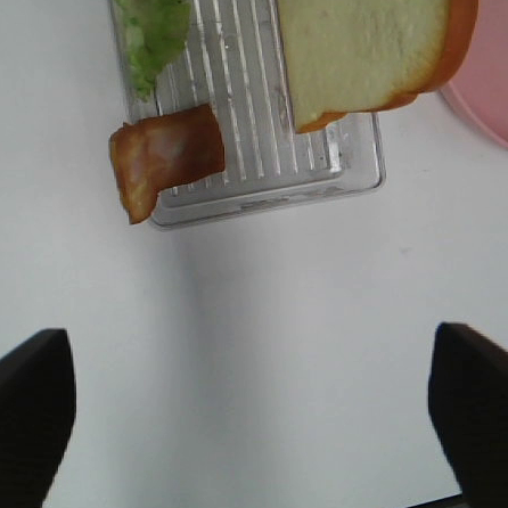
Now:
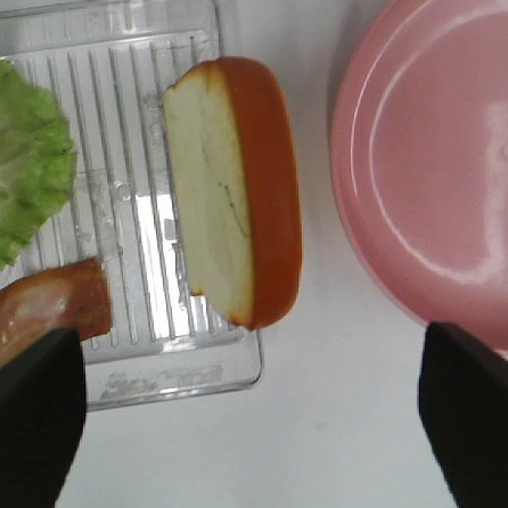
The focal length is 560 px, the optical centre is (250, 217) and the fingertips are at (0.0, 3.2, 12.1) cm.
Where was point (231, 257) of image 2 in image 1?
[404, 32]
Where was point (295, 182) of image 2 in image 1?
out of view
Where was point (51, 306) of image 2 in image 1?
[170, 149]
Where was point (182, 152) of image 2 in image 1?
out of view
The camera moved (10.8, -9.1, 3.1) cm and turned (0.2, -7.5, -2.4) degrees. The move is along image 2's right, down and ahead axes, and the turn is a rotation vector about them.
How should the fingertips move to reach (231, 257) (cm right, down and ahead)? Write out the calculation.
Same point in image 1: (404, 32)
Lens distortion: small
Without the rotation = (404, 32) rotated by (-0.2, 7.5, 2.4) degrees = (494, 34)
Disparity in x = 494 - 231 = 263 px
Pixels from centre = 494 - 250 = 244 px
Depth = (focal length · move right - pixels from centre · move ahead) / disparity = (560 · 10.8 - 244 · 3.1) / 263 = (6048 - 756.4) / 263 = 5291.6 / 263 = 20.1 cm
Right of the camera = (x - centre x) · depth / focal length = (231 - 250) · 20.1 / 560 = -0.7 cm
Down from the camera = (y - centre y) · depth / focal length = (257 - 217) · 20.1 / 560 = 1.4 cm
Offset = (right, down, depth) - fingertips = (-0.7, 1.4, 20.1) - (0.0, 3.2, 12.1) = (-0.7, -1.8, 8.0) cm
Between the fingers? no
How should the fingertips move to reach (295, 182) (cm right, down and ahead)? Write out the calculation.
Same point in image 1: out of view, so can't triangulate
Estimated depth ≈ 18.3 cm
Right of the camera = (x - centre x) · depth / focal length = (295 - 250) · 18.3 / 560 = 1.5 cm
Down from the camera = (y - centre y) · depth / focal length = (182 - 217) · 18.3 / 560 = -1.1 cm
Offset = (right, down, depth) - fingertips = (1.5, -1.1, 18.3) - (0.0, 3.2, 12.1) = (1.5, -4.3, 6.2) cm
Between the fingers? no
